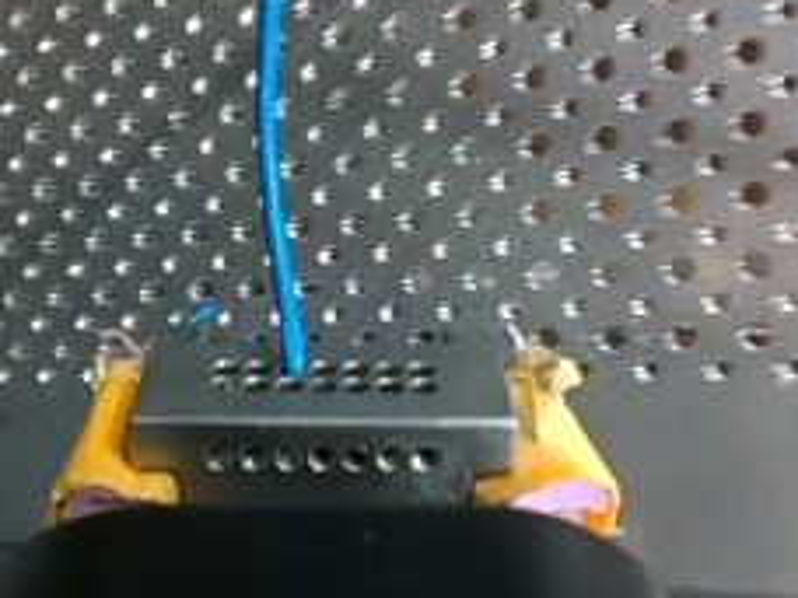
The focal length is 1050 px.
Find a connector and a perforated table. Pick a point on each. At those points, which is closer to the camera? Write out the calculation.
Connector: pixel (376, 435), depth: about 11.5 cm
Perforated table: pixel (715, 113), depth: about 31.8 cm
Depths: 11.5 < 31.8
Closer: connector
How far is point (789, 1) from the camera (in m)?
0.306
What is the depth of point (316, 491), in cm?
11.9
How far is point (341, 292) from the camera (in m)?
0.374
